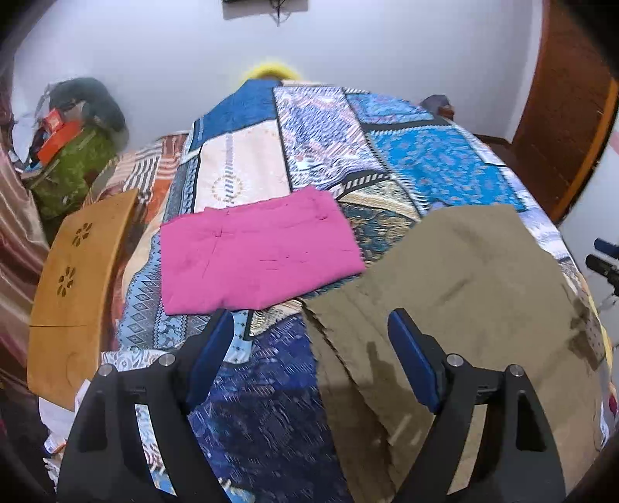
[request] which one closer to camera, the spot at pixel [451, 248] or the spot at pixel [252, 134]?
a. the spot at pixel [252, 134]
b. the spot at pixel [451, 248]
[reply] b. the spot at pixel [451, 248]
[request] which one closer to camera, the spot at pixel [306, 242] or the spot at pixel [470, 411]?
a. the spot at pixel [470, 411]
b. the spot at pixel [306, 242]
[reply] a. the spot at pixel [470, 411]
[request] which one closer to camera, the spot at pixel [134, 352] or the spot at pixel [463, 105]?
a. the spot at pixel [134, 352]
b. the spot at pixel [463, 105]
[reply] a. the spot at pixel [134, 352]
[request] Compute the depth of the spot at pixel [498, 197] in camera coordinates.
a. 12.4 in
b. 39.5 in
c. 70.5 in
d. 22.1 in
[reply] a. 12.4 in
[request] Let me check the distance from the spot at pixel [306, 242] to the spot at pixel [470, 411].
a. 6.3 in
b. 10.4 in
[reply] b. 10.4 in
